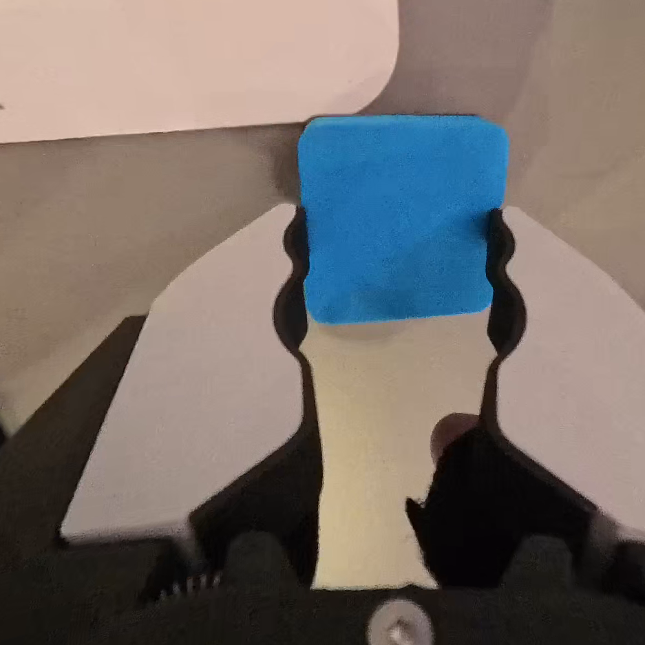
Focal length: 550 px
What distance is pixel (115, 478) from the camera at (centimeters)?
Around 7.4 centimeters.
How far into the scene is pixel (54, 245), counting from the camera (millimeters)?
Looks like 165 millimeters.
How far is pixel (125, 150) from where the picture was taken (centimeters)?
Its depth is about 15.2 centimeters.
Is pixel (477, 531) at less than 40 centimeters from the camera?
yes
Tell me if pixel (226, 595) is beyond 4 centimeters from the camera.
yes
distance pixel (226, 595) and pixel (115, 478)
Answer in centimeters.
I'd say 2.3 centimeters.
